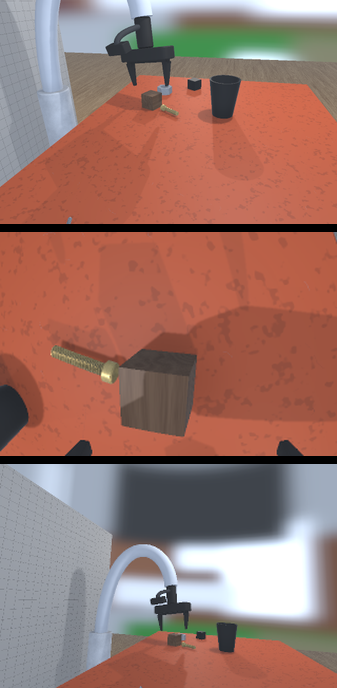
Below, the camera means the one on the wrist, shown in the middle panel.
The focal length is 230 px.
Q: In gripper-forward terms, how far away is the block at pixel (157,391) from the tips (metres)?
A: ~0.016m.
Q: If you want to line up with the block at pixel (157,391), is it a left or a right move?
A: Left.
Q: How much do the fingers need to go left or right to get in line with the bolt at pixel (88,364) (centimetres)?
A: Left by 6.8cm.
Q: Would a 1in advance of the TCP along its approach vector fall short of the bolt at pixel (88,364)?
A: Yes.
